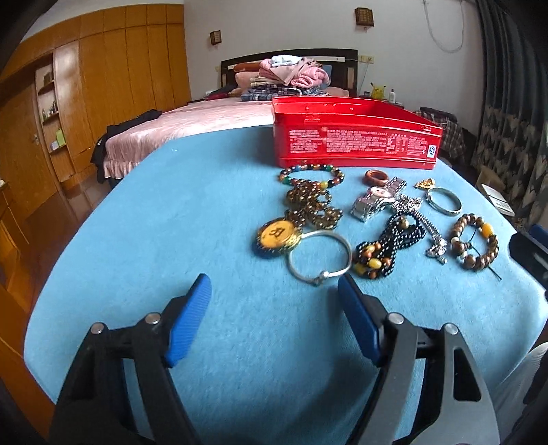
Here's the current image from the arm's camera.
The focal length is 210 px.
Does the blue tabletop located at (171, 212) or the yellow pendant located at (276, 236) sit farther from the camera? blue tabletop
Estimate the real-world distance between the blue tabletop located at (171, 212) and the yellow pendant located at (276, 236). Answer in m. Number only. 0.114
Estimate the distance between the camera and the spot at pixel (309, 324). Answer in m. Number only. 0.102
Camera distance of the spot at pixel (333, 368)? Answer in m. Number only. 0.081
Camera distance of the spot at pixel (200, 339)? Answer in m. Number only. 0.096
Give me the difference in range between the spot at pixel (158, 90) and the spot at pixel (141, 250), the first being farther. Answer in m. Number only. 2.311
